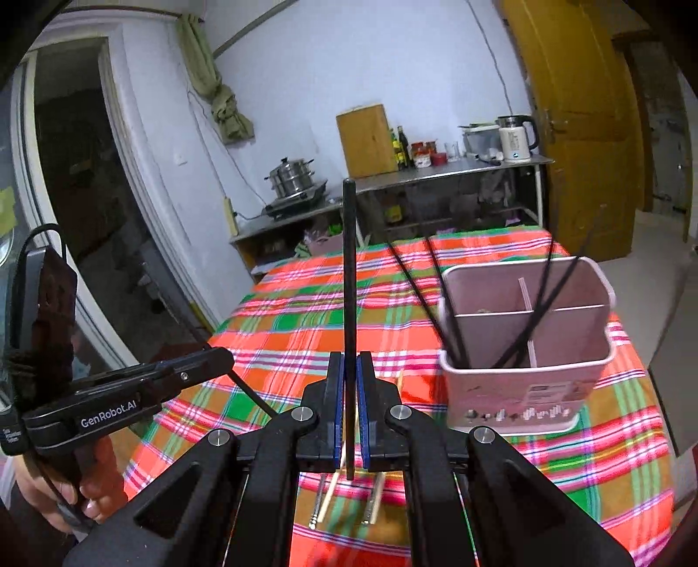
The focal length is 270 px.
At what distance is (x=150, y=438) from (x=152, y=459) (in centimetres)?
4.9

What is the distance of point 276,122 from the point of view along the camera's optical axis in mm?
1457

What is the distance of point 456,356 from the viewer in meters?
0.20

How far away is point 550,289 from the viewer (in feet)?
0.63

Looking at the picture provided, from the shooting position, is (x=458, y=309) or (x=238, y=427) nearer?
(x=458, y=309)

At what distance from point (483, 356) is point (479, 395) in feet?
0.12

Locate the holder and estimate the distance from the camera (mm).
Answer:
(524, 380), 154 mm

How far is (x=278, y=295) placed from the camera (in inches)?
23.44

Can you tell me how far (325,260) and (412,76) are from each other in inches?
53.20

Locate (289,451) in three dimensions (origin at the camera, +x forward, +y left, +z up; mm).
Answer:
(61, 15, -42)

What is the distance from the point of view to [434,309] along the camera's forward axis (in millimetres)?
393

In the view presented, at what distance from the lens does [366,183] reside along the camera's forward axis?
4.382 ft

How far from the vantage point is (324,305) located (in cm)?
49.3

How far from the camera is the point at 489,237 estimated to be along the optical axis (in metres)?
0.53

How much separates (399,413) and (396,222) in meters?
1.60

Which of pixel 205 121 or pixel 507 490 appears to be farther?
pixel 205 121

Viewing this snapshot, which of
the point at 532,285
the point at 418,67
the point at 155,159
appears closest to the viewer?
the point at 532,285

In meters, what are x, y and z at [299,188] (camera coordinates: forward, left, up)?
(1.403, 0.262, 0.580)
